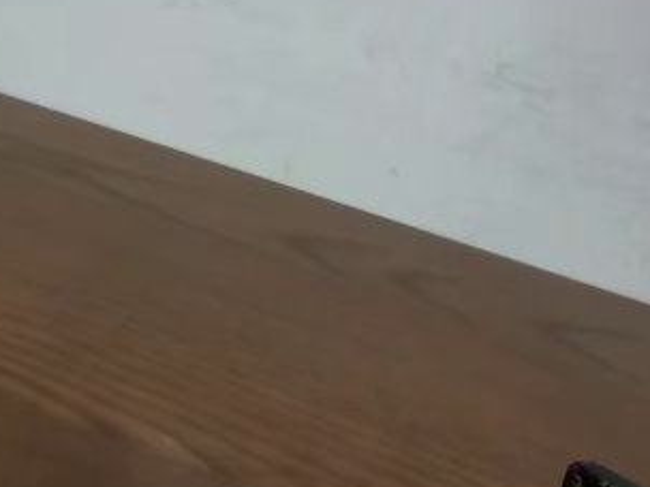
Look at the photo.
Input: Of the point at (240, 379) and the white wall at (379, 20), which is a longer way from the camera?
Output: white wall at (379, 20)
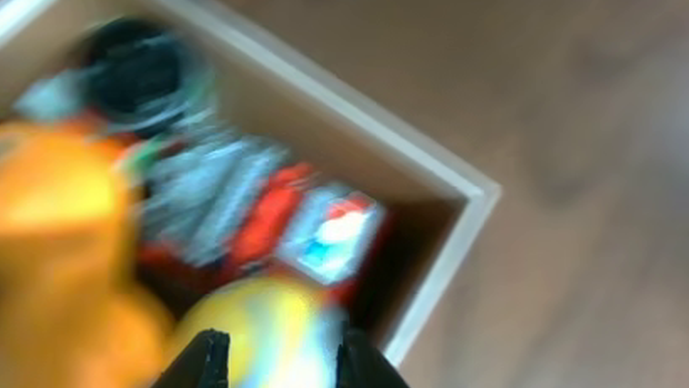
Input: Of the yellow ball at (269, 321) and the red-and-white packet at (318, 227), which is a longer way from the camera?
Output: red-and-white packet
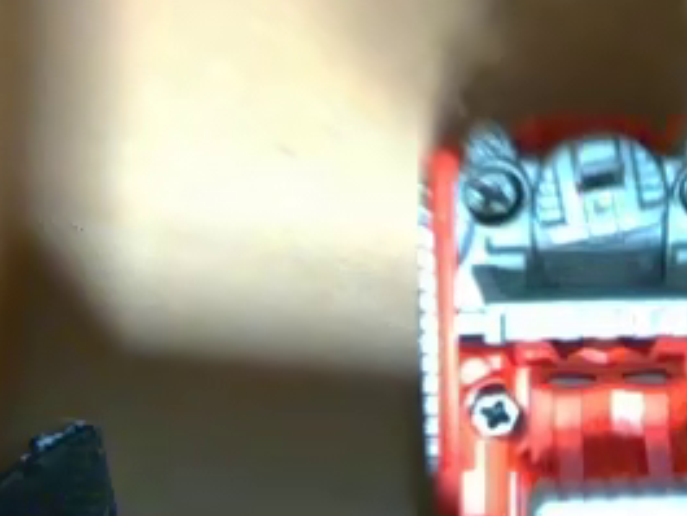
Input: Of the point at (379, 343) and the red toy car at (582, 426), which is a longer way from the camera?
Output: point at (379, 343)
